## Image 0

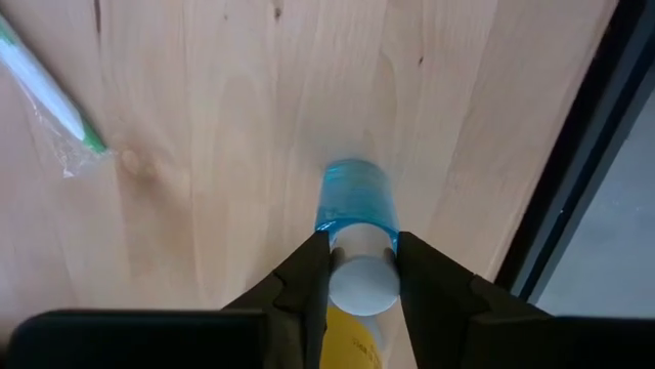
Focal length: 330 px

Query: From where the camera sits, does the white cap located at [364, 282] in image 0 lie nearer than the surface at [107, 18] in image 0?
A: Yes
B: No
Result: A
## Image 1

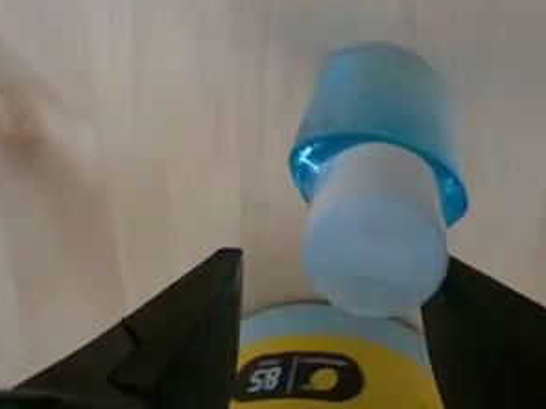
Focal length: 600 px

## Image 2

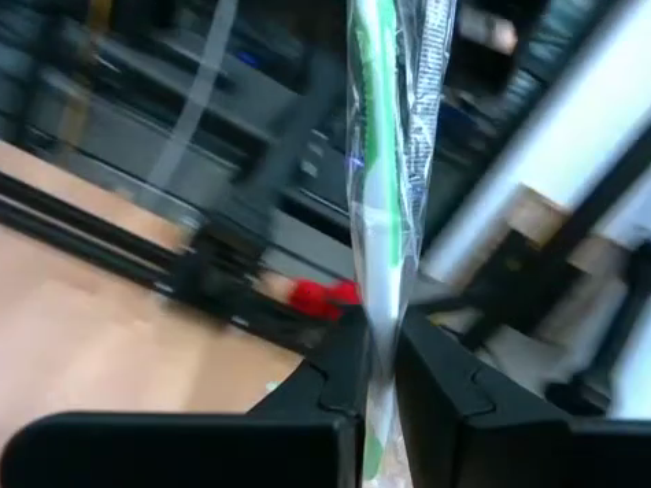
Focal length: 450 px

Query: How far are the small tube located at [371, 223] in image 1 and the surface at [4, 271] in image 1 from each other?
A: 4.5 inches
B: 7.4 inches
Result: B
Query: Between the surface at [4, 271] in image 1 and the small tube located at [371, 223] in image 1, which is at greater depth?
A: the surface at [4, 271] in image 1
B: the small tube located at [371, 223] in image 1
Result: A
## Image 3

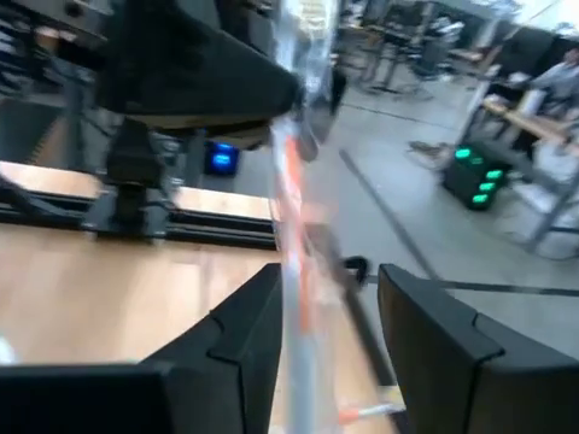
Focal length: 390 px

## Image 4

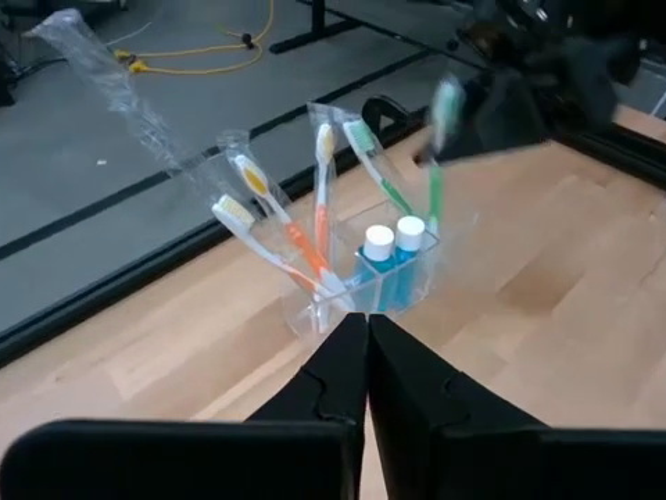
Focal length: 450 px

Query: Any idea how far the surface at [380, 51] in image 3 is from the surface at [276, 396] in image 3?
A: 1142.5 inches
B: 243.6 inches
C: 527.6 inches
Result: B
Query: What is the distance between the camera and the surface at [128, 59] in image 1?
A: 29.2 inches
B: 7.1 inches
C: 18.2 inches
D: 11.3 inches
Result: B
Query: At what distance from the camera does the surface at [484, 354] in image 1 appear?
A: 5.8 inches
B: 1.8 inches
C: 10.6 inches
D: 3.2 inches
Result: D
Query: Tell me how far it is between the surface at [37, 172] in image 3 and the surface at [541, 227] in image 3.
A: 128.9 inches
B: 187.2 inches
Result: A
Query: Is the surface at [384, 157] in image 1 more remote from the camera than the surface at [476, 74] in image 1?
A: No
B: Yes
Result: A
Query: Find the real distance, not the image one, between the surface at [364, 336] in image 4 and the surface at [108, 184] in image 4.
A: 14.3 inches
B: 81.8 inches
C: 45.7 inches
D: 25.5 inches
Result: B
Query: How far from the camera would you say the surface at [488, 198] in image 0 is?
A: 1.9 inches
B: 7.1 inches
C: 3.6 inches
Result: B
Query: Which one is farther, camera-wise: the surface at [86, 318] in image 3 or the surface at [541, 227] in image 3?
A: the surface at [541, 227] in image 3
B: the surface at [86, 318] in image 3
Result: A
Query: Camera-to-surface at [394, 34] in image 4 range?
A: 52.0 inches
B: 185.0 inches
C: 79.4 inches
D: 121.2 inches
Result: D
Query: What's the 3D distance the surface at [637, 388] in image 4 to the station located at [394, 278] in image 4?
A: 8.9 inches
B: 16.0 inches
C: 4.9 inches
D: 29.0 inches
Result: A
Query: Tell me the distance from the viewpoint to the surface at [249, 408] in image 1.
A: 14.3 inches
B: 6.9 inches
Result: B
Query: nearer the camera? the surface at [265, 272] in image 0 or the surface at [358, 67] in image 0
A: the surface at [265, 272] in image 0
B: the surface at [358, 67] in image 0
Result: B
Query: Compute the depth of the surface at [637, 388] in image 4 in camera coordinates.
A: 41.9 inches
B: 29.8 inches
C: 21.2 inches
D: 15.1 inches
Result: D
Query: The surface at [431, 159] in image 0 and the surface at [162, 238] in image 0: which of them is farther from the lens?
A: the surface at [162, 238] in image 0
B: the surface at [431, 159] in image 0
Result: A
